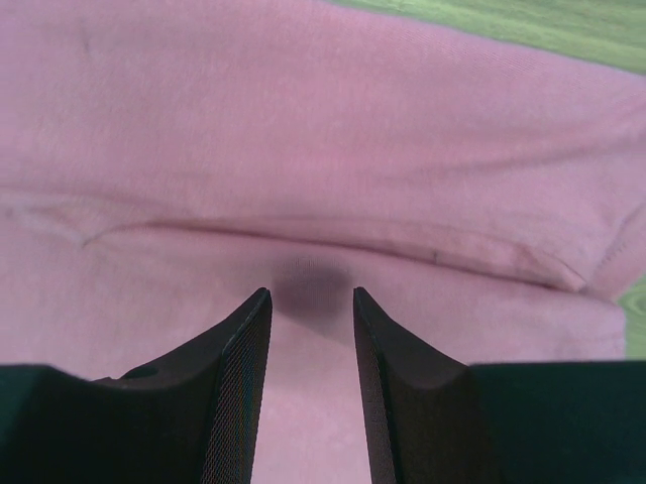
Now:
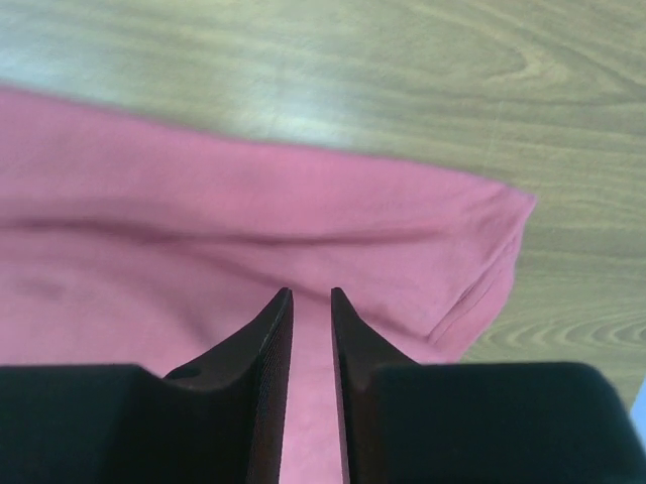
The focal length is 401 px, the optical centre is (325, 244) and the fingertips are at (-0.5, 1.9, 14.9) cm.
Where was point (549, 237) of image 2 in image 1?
out of view
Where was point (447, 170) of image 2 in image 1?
[601, 65]
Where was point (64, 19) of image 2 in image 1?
out of view
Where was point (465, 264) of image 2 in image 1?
[621, 187]
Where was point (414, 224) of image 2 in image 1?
[555, 137]
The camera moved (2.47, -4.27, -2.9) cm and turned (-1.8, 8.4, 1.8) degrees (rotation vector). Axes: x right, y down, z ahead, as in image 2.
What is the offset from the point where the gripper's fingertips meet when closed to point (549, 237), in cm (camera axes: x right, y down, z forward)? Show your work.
In image 1: out of view, so can't triangulate
Depth by eye ≈ 24.7 cm
Right of the camera ≈ 14.0 cm
Down from the camera ≈ -0.5 cm
From the fingertips = (right, down, depth) - fingertips = (14.0, -0.5, 24.7) - (-0.5, 1.9, 14.9) = (14.5, -2.4, 9.8) cm
If I closed now, would that point be between the fingertips? no
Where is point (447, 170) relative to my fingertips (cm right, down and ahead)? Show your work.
In image 1: (601, 65)
Lens distortion: small
Corrected for the turn = (601, 65) rotated by (1.8, -8.4, -1.8) degrees = (520, 58)
Shift in y = 58 - 170 = -112 px
Pixels from centre = 58 - 244 = -186 px
Depth = (focal length · move down - pixels from centre · move ahead) / shift = (401 · (-4.27) - (-186) · (-2.9)) / (-112) = (-1712.27 - 539.4) / (-112) = -2251.67 / (-112) = 20.1 cm
Right of the camera = (x - centre x) · depth / focal length = (447 - 325) · 20.1 / 401 = 6.1 cm
Down from the camera = (y - centre y) · depth / focal length = (170 - 244) · 20.1 / 401 = -3.7 cm
From the fingertips = (right, down, depth) - fingertips = (6.1, -3.7, 20.1) - (-0.5, 1.9, 14.9) = (6.6, -5.6, 5.2) cm
If I closed now, would that point be between the fingertips? no
